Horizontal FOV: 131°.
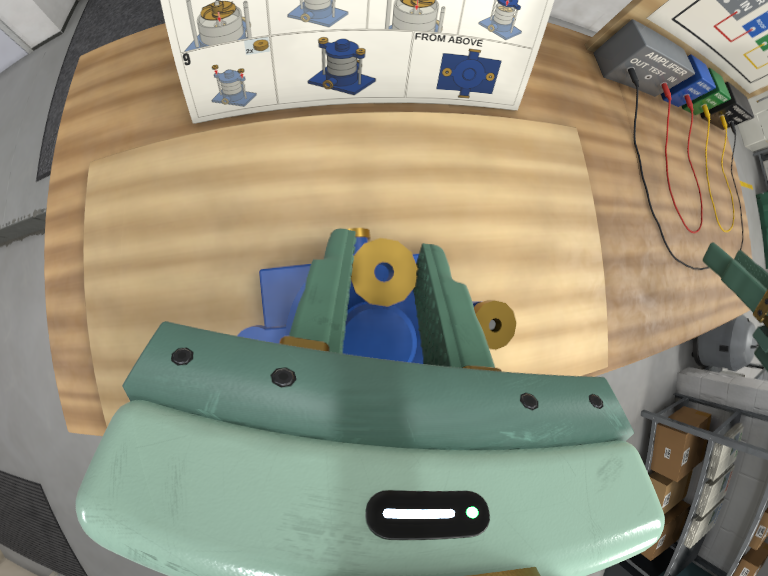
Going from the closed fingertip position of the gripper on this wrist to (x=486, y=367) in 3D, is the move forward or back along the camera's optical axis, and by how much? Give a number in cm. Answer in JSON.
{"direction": "back", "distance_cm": 6.5}

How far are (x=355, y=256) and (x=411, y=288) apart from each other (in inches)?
1.11

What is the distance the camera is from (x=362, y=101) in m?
0.357

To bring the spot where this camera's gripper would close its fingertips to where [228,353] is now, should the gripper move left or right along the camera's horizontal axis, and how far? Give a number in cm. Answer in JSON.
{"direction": "left", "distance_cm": 3.1}

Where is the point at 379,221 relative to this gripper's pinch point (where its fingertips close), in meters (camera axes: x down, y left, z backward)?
(-0.056, 0.005, -0.200)

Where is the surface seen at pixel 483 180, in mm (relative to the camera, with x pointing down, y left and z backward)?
(-127, -117, -371)

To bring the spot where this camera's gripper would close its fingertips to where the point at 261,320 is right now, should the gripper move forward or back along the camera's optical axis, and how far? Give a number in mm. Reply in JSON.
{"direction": "forward", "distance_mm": 180}

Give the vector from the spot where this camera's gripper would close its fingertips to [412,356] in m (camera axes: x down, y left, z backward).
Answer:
(0.052, -0.015, -0.027)

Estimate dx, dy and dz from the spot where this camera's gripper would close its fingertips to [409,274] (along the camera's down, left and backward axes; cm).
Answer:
(0.9, -1.1, 0.5)

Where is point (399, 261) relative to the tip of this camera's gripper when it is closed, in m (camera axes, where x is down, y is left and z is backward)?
(0.003, -0.006, 0.006)

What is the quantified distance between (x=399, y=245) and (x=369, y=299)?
0.027m

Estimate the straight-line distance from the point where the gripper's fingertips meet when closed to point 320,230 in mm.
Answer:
207

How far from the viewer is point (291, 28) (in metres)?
0.263

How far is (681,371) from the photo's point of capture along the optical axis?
1.469 m

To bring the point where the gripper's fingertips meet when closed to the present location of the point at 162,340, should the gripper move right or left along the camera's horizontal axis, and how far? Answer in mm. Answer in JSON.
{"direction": "left", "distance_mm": 45}

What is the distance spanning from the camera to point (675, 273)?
43.9 centimetres

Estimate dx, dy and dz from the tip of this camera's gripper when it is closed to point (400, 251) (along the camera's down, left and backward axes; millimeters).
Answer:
(-1, -7, 5)

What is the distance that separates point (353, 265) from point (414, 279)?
2.7 centimetres

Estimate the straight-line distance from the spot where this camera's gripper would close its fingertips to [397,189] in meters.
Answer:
0.224

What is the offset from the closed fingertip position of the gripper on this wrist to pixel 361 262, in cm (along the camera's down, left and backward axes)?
(0.4, 1.0, 0.8)
